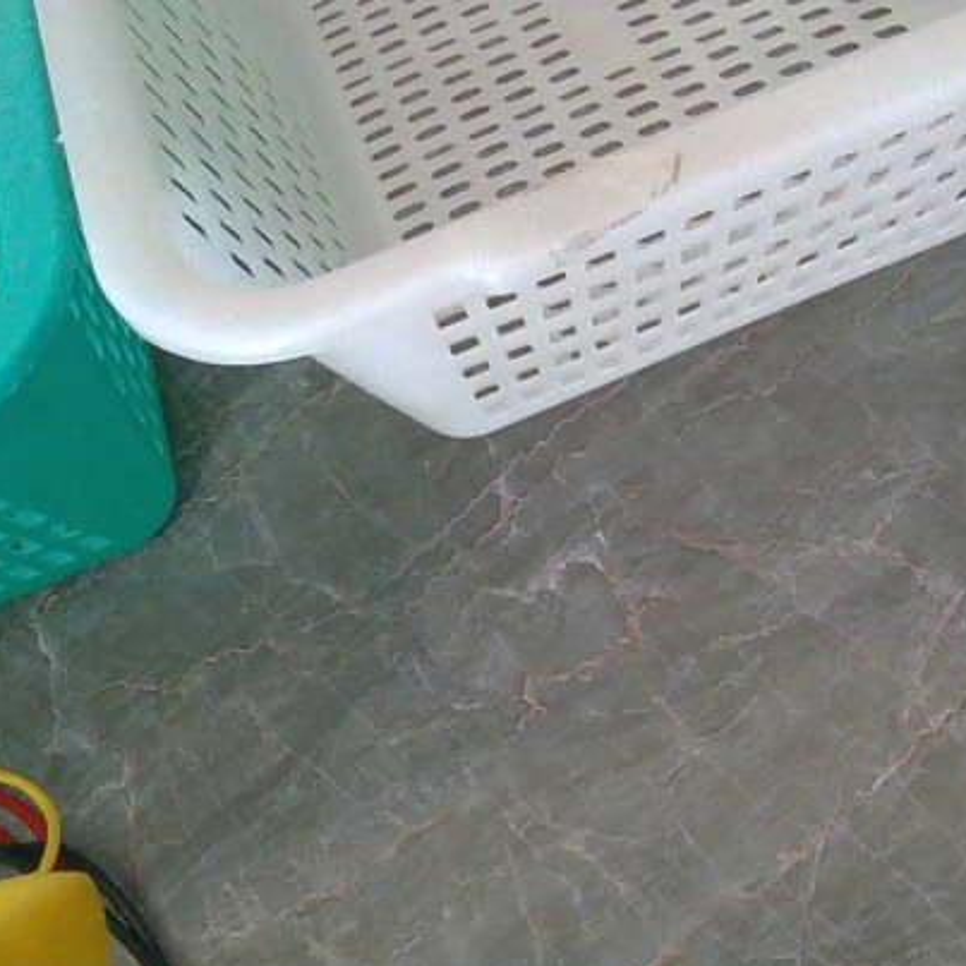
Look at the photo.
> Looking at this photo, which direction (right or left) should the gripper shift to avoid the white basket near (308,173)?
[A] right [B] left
A
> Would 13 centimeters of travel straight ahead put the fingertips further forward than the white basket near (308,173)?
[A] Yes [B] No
B
